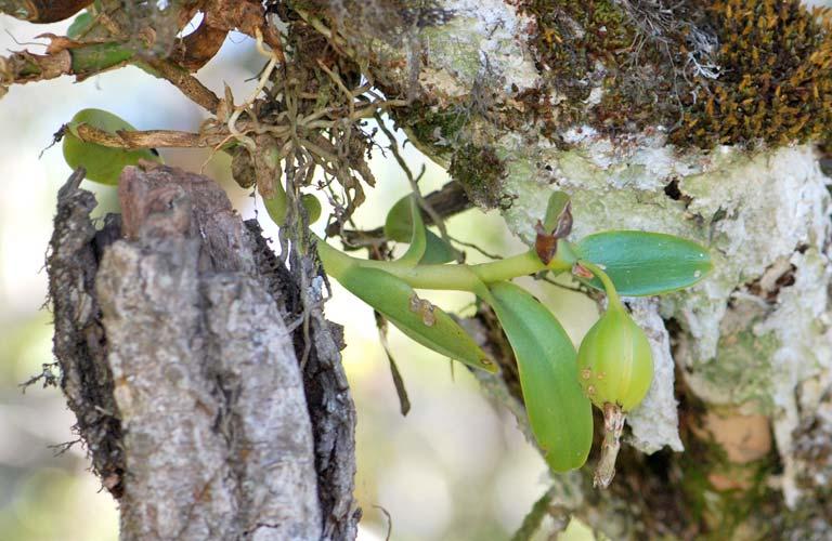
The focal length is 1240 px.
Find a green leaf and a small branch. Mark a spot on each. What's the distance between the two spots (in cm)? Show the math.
Green leaf: at (547, 378), depth ≈ 39.0 cm
Small branch: at (146, 139), depth ≈ 40.7 cm
Difference across the image ≈ 15.1 cm
Depth difference = 40.7 - 39.0 = 1.7 cm
Total distance = √(difference across the image² + depth difference²) = √(15.1² + 1.7²) = 15.2 cm
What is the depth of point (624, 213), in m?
0.418
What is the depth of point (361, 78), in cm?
41.2
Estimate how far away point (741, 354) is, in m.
0.448
